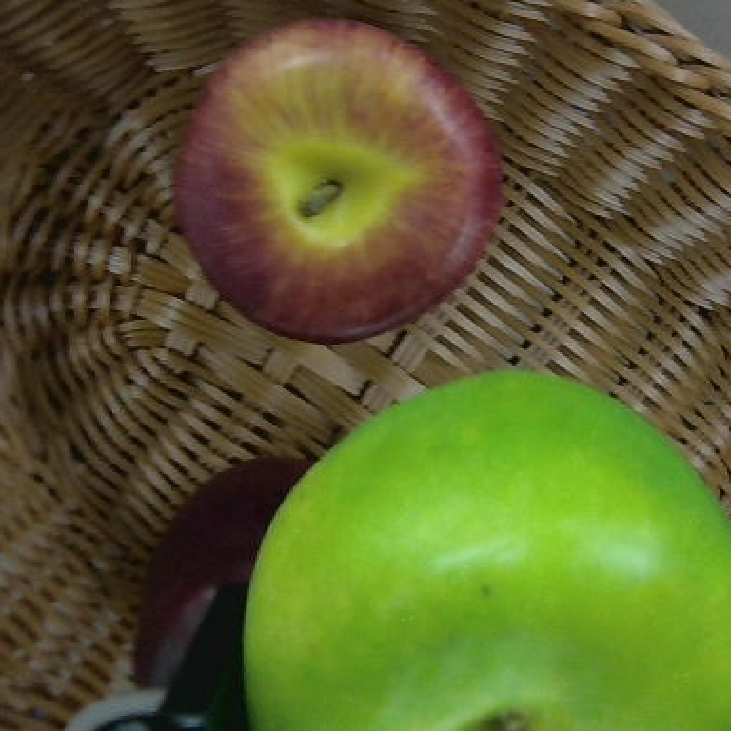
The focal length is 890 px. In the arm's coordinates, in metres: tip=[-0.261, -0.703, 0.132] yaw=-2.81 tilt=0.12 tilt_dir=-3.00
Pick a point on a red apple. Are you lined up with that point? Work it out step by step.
Red apple: at (339, 187)
Going straight down, the gripper lands at: (432, 434)
Gap right in the image ≈ -0.026 m
Gap up in the image ≈ 0.076 m
Image right, in the arm's axes = (cos(yaw), sin(yaw)) = (cos(-2.81), sin(-2.81)) = (-0.946, -0.326)
Image up, in the arm's axes = (-sin(yaw), cos(yaw)) = (0.326, -0.946)
Move = gap right · image right + gap up · image up = -0.026 · (-0.946, -0.326) + 0.076 · (0.326, -0.946) = (0.049, -0.063) m
New position = tip + move = (-0.261, -0.703) + (0.049, -0.063) = (-0.212, -0.766) m
Length of the move = √(0.049² + (-0.063)²) = 0.080 m
Lined up (within 0.02 m)? 0.080 ≥ 0.02, so no
